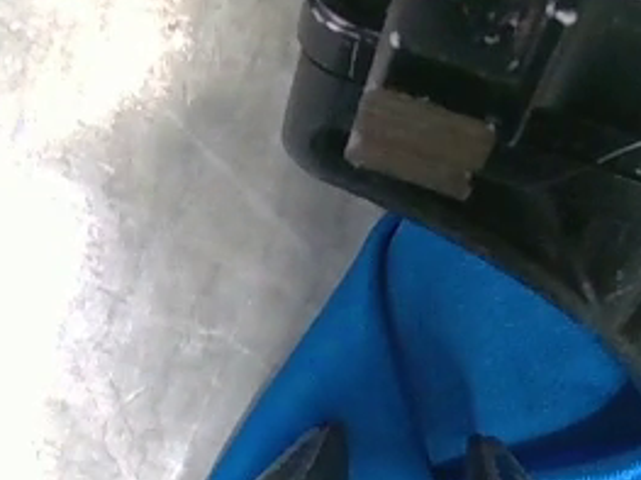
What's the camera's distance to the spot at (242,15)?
about 14cm
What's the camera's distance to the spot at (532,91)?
about 6cm
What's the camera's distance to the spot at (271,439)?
about 16cm
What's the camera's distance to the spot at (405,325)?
about 15cm
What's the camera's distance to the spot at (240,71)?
about 15cm
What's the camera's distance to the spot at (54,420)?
about 16cm
